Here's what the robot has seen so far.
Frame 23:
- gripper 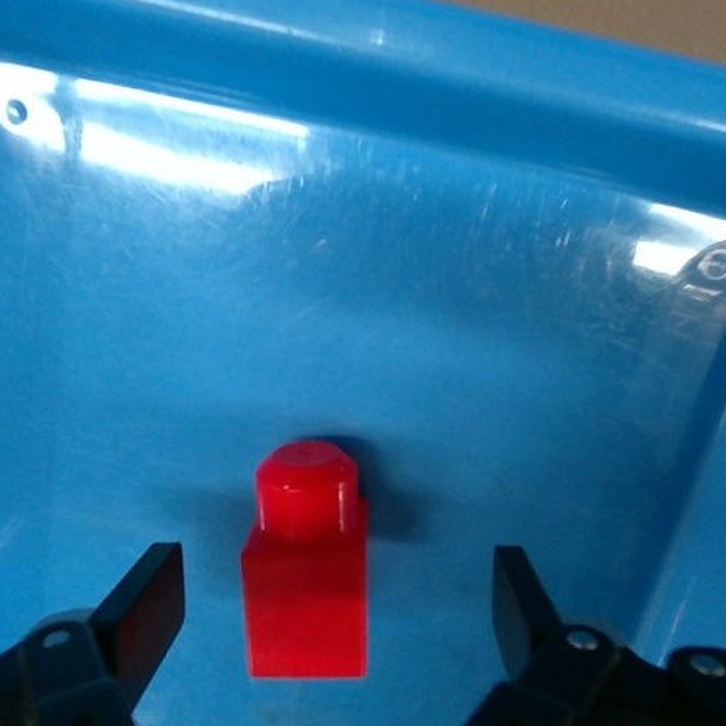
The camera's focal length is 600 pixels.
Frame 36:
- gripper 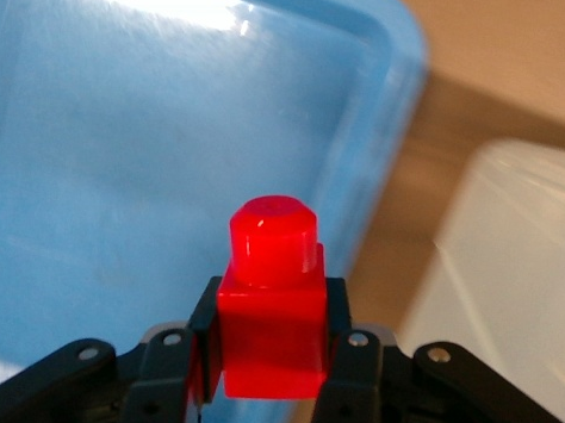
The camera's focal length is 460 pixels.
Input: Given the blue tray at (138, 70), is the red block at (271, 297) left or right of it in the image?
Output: right
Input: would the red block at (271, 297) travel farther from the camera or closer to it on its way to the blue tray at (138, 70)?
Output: farther
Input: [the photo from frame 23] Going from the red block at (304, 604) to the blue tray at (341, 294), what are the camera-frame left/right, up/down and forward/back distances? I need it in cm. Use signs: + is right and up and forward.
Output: +0.8, +7.7, +1.2
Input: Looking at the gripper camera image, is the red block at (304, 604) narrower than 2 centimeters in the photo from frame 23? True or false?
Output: False.
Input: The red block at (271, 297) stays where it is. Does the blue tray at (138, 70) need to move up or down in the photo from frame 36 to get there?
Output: down
